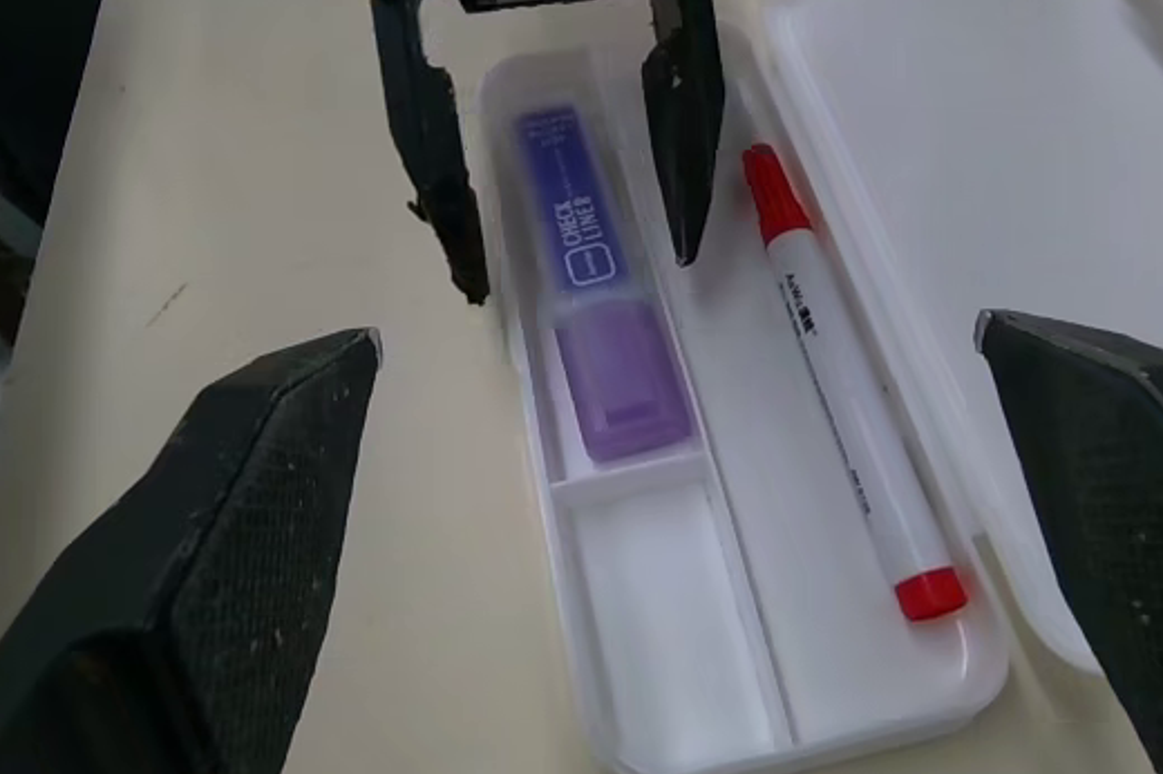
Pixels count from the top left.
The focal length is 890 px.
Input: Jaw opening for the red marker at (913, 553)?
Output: 13 millimetres.
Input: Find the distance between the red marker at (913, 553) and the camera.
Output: 190 millimetres.
